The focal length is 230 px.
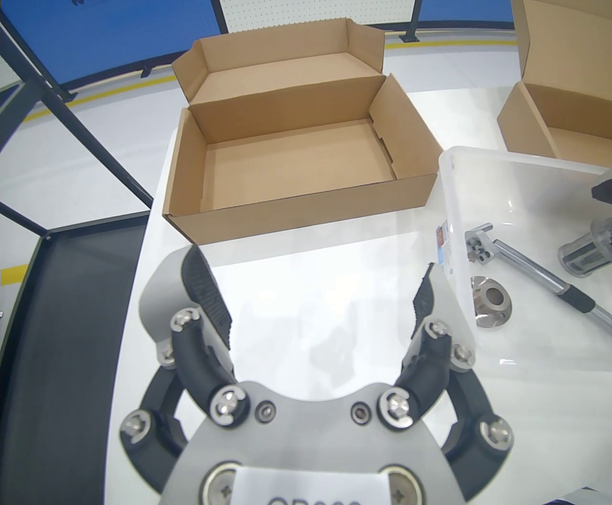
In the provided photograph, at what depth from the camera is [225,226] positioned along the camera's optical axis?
0.268 meters

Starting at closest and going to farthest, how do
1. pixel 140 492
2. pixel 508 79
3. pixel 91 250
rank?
pixel 140 492 → pixel 91 250 → pixel 508 79

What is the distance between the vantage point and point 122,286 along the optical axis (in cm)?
49.7

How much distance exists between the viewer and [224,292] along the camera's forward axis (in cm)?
26.8

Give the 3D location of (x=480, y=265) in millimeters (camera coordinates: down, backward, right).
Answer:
(13, -263, 212)

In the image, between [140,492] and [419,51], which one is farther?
[419,51]

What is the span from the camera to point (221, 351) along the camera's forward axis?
8.7 centimetres

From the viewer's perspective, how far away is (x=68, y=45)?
113.4 centimetres

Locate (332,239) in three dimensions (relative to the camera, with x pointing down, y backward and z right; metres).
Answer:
(-0.018, -0.288, 0.039)

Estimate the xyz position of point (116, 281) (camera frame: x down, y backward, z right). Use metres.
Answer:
(0.062, -0.503, -0.419)

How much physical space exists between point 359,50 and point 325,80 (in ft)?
0.472

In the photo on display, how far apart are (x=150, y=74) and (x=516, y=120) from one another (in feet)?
6.675

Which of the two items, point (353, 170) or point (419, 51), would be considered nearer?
point (353, 170)

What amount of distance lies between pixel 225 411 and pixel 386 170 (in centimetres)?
35.8

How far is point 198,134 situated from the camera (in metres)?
0.350

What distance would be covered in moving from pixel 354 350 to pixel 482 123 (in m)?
0.433

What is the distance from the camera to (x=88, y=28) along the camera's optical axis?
1103 mm

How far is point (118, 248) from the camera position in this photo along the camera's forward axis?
54.2 cm

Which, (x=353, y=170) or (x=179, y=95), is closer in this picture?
(x=353, y=170)

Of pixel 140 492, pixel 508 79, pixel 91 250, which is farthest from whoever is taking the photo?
pixel 508 79

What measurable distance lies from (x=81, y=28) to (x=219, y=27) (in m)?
0.774

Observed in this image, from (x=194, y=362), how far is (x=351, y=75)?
1.430ft

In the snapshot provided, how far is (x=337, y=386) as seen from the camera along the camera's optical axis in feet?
0.721
